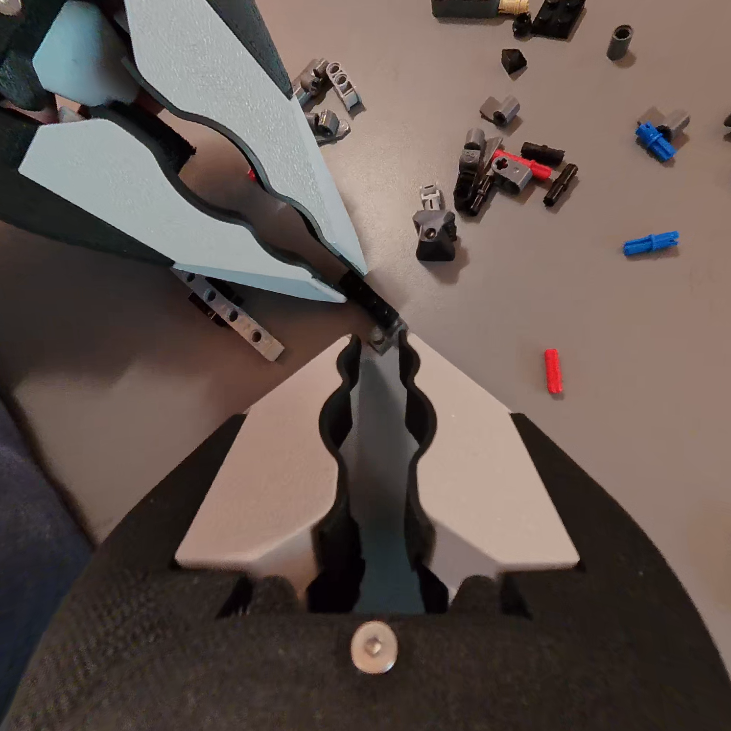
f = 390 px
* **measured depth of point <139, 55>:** 103 mm.
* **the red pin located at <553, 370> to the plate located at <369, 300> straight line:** 73 mm.
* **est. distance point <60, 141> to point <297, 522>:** 114 mm.
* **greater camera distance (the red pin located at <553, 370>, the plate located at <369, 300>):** The plate.
